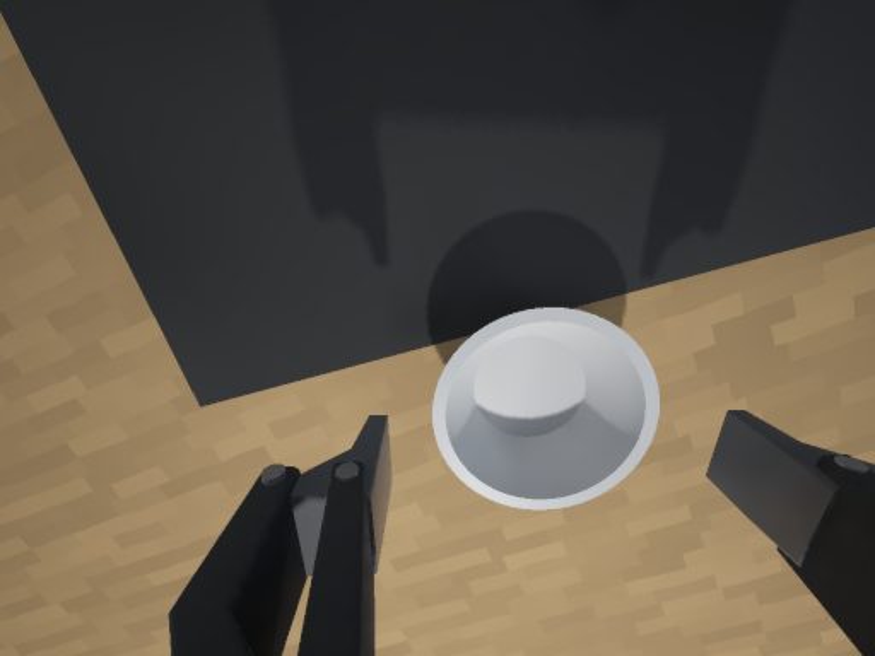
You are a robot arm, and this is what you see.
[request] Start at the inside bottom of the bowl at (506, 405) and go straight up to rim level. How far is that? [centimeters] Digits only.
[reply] 2.5
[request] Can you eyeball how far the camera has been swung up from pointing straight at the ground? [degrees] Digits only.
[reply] 15
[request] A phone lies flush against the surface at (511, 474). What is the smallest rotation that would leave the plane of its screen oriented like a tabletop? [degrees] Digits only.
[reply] 66
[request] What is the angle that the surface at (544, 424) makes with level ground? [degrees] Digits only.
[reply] 2
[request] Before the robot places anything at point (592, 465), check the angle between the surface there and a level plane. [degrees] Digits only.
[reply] 68
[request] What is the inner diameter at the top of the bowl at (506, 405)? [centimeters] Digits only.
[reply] 7.1
